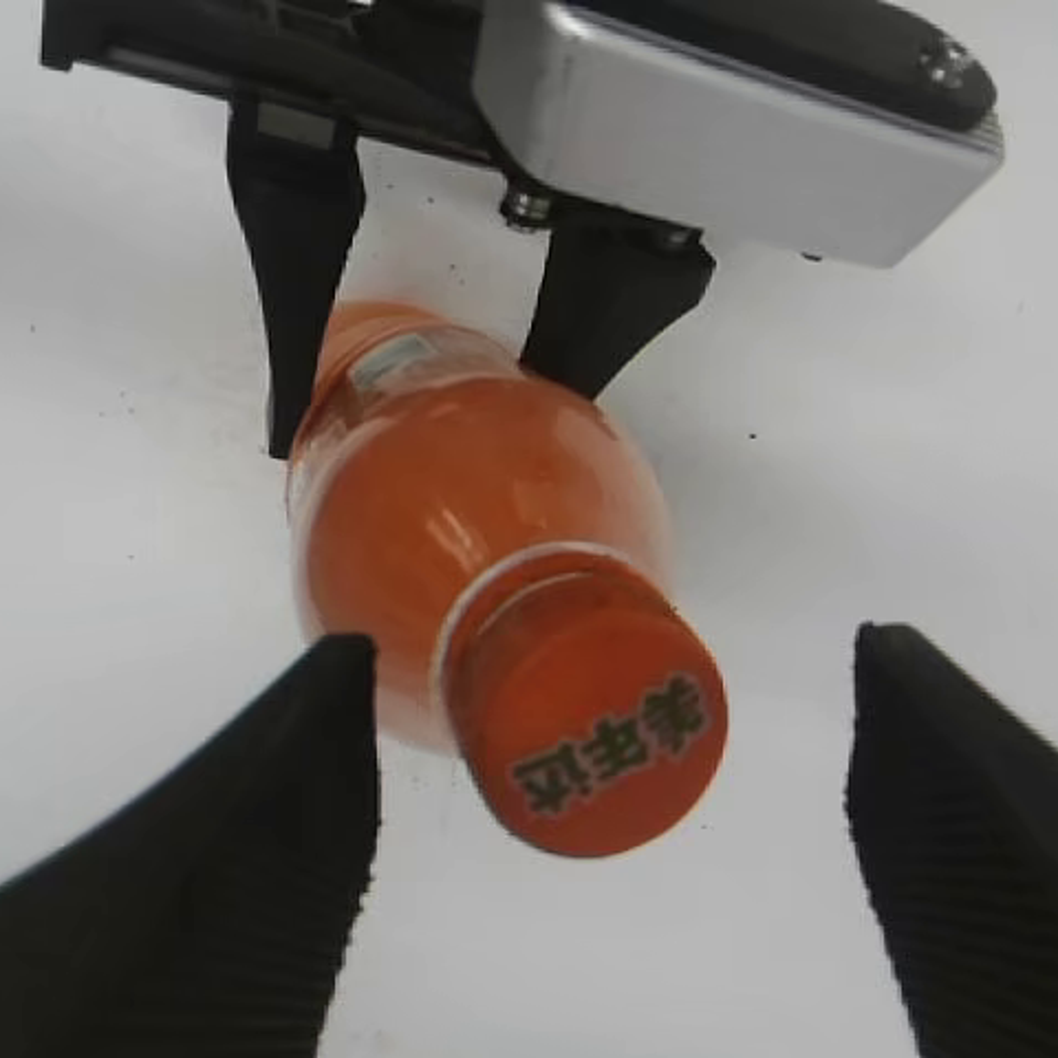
the orange cap seen at [587, 695] breadth: 28 millimeters
farther one between the orange cap seen at [587, 695] and the bottle seen at [479, 523]: the bottle
